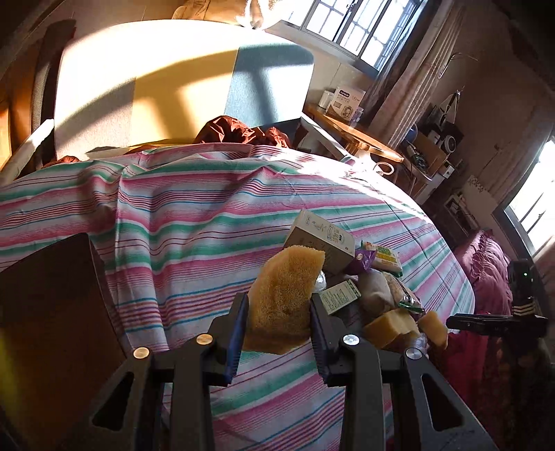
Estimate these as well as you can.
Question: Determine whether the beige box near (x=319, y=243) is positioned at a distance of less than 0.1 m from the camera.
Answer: No

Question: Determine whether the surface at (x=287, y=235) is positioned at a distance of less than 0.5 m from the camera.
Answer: Yes

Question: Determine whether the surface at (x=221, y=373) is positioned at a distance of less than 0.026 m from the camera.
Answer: No

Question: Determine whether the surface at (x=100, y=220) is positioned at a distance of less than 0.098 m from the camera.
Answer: No

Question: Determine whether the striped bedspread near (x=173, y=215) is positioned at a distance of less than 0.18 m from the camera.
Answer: No

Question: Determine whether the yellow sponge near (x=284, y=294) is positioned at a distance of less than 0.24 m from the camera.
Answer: Yes

